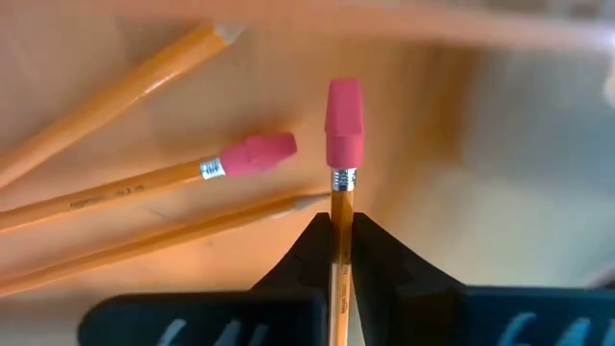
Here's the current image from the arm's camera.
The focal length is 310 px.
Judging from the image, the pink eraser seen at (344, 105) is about 24 millimeters long.
